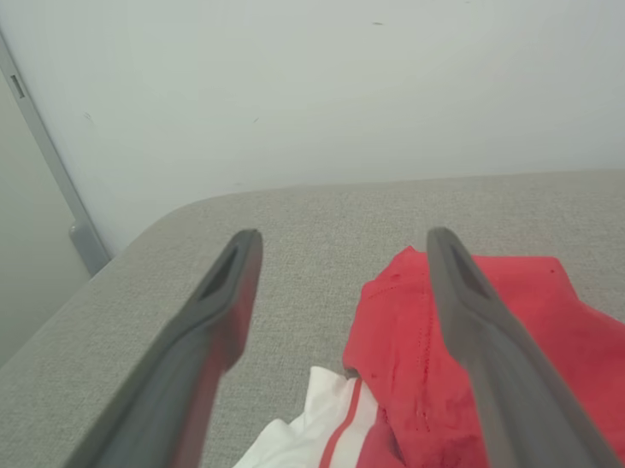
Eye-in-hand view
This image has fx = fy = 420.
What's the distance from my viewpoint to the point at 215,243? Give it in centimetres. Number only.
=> 43.7
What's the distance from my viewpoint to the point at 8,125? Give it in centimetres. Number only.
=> 71.7
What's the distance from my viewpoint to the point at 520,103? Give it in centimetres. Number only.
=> 55.4
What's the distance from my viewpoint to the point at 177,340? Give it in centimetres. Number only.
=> 7.7
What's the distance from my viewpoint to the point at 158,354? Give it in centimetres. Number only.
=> 7.5
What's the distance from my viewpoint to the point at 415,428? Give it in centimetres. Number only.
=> 17.3
